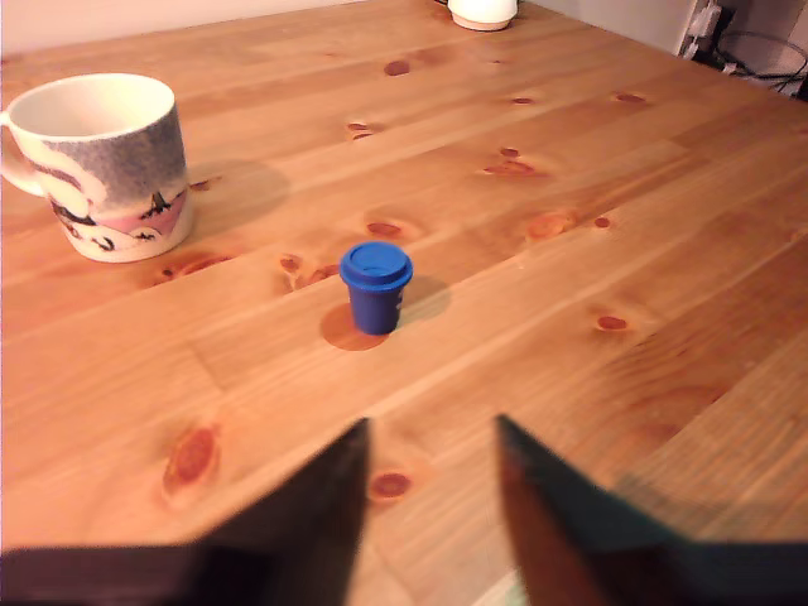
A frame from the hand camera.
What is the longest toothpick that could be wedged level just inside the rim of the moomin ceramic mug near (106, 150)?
about 7.8 cm
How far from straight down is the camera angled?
about 48°
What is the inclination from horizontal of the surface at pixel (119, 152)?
about 85°
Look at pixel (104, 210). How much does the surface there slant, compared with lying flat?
about 87°
